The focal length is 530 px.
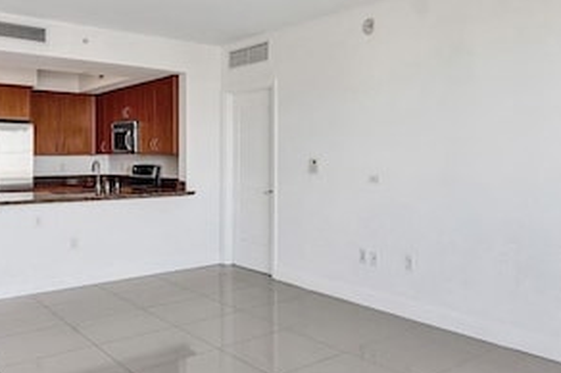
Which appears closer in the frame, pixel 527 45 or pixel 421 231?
pixel 527 45

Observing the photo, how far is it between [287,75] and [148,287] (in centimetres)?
256

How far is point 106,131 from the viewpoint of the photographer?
26.4ft

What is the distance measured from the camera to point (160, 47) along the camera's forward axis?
5960 millimetres

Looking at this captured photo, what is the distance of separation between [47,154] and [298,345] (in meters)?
5.67

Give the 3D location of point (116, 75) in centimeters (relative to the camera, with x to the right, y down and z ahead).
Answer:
(-204, -140, 666)

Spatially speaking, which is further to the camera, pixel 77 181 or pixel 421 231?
pixel 77 181

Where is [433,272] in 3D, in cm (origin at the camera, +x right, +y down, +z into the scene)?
(121, 66, 421)

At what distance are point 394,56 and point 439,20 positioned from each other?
49cm

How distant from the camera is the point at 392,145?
4467 millimetres

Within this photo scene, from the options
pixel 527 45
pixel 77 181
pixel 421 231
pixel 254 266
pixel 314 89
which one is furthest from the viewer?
pixel 77 181

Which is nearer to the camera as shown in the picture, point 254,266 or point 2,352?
point 2,352

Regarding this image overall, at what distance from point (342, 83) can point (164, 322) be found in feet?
8.47

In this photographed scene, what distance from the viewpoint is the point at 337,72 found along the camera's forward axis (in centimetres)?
495

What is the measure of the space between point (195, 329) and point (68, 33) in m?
3.23

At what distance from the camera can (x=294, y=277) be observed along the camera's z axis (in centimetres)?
556

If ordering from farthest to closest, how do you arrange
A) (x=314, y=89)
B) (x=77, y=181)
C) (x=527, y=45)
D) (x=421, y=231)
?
1. (x=77, y=181)
2. (x=314, y=89)
3. (x=421, y=231)
4. (x=527, y=45)

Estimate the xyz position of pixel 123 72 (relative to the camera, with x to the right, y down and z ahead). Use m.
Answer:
(-1.82, -1.35, 6.22)

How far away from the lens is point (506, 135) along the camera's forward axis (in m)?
3.66

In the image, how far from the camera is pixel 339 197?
5033 millimetres

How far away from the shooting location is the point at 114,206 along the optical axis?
5.77m

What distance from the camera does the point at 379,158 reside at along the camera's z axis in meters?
4.60

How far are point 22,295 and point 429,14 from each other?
4450mm
